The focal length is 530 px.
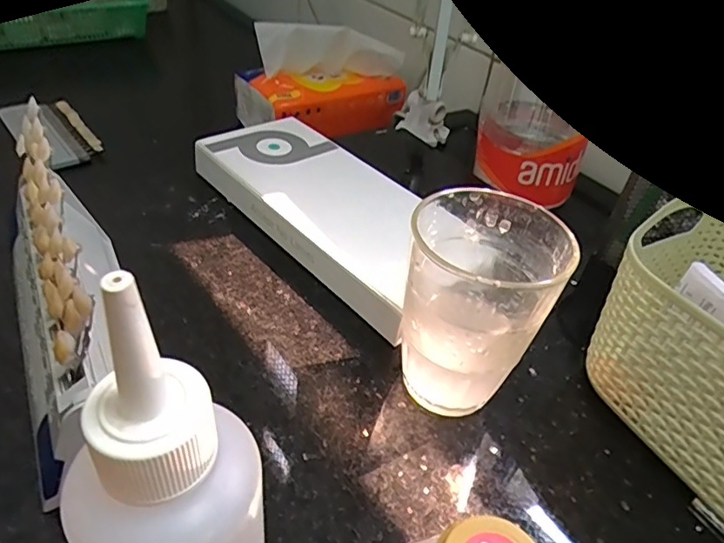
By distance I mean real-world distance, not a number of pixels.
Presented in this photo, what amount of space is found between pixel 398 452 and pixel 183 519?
136 millimetres

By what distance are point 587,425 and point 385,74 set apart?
0.473 metres

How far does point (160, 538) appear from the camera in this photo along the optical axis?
0.391 feet

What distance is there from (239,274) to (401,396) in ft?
0.405

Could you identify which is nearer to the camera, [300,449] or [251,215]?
[300,449]

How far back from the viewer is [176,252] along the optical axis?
1.079ft

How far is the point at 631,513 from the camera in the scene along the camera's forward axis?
9.10 inches

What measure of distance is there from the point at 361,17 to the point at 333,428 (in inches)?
28.74

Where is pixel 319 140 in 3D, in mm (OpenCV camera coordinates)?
(-32, -99, 401)

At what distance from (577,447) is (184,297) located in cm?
21.8

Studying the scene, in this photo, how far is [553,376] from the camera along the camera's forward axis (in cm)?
28.7

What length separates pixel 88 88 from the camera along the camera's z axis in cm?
65.9

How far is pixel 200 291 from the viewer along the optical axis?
30.3 cm

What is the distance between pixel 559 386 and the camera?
0.921ft

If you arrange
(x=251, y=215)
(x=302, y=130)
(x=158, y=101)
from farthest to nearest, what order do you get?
(x=158, y=101)
(x=302, y=130)
(x=251, y=215)

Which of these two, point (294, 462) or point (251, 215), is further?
point (251, 215)

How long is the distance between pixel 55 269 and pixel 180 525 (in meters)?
0.118

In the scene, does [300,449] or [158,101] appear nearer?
[300,449]

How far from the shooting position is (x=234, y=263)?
32.6 cm

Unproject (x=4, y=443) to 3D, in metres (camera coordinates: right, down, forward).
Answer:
(-0.148, 0.071, 0.220)

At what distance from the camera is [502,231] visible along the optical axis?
24.8 cm

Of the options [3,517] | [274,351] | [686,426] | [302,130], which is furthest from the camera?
[302,130]

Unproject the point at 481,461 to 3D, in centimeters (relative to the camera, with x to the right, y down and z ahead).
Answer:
(5.4, 8.6, 24.0)
